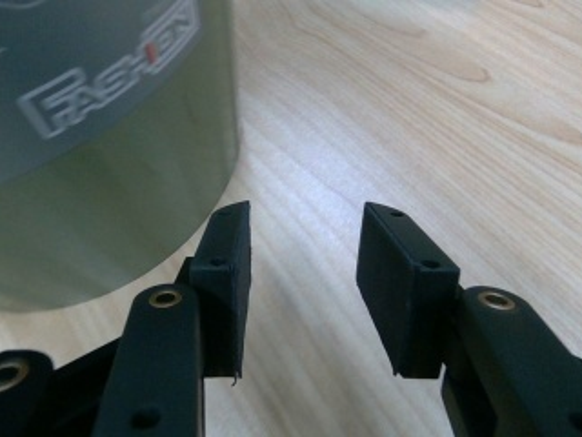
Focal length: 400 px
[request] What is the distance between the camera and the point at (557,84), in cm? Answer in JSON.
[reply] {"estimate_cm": 19.2}
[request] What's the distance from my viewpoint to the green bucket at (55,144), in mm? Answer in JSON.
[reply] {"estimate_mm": 79}
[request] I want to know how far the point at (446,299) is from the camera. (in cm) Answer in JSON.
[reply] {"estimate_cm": 7.6}
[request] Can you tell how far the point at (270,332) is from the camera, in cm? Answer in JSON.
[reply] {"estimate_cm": 14.1}
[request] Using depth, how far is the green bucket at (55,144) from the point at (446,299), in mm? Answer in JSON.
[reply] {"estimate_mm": 84}
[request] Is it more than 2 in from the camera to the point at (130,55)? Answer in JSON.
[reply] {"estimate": true}
